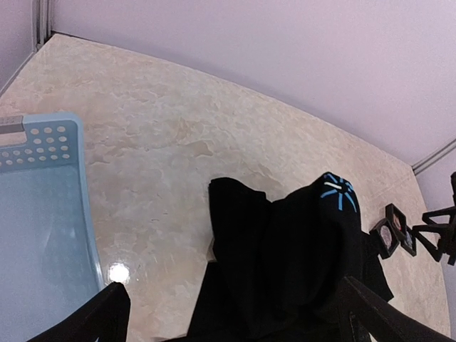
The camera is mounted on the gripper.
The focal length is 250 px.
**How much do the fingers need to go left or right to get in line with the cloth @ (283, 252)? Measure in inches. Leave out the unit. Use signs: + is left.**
-2.2

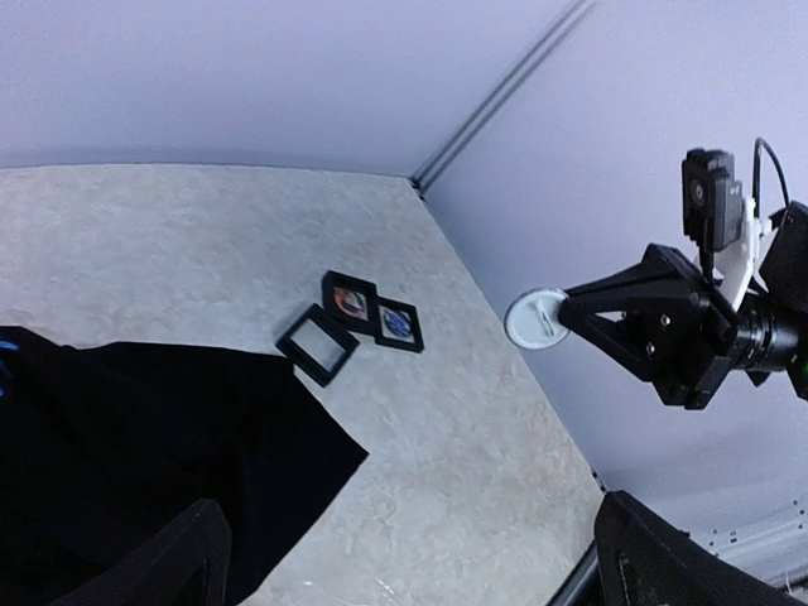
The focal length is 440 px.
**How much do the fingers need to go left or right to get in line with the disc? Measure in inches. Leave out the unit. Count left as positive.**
-3.0

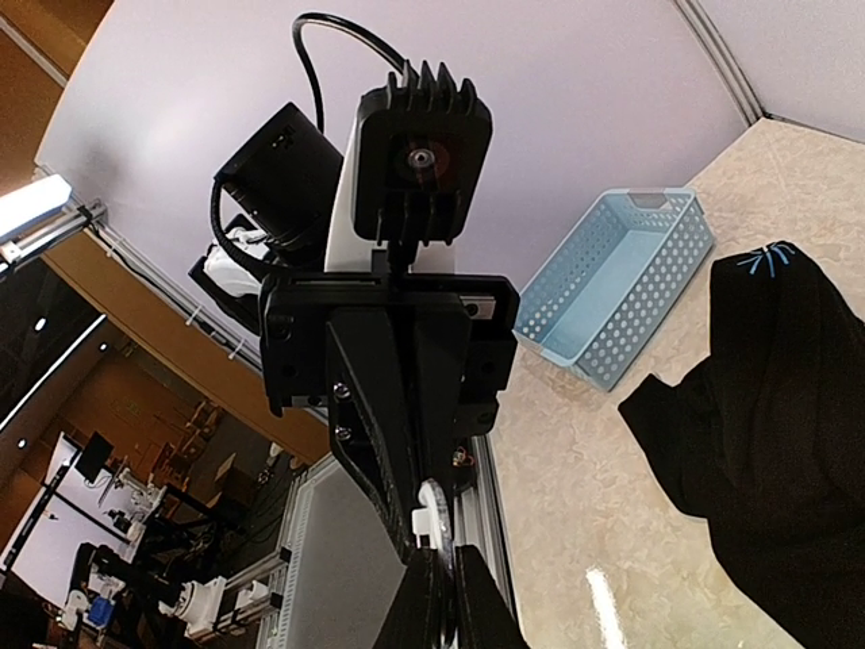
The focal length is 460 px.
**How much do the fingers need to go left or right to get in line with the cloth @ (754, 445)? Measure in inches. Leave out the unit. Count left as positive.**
-9.2

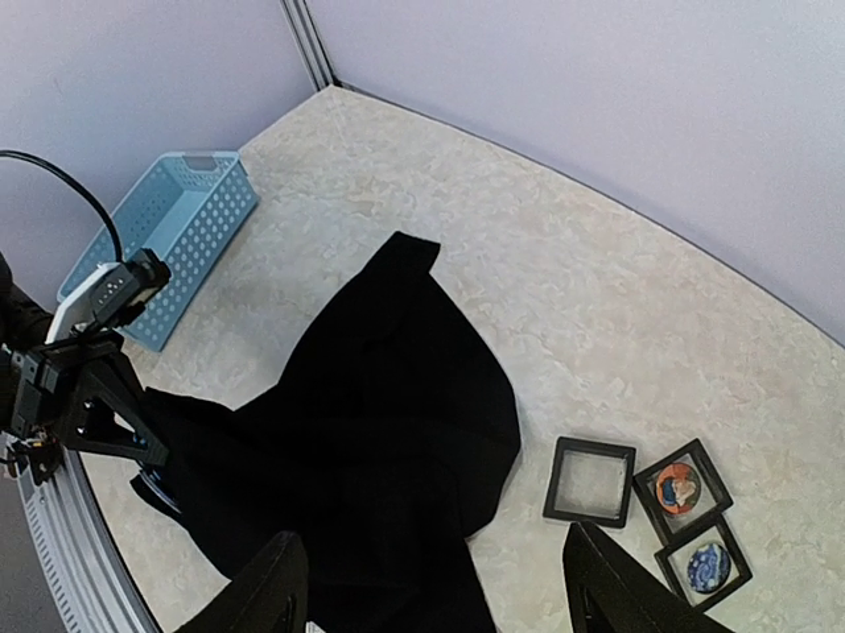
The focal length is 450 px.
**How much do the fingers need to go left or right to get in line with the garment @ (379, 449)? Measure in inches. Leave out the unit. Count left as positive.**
1.5

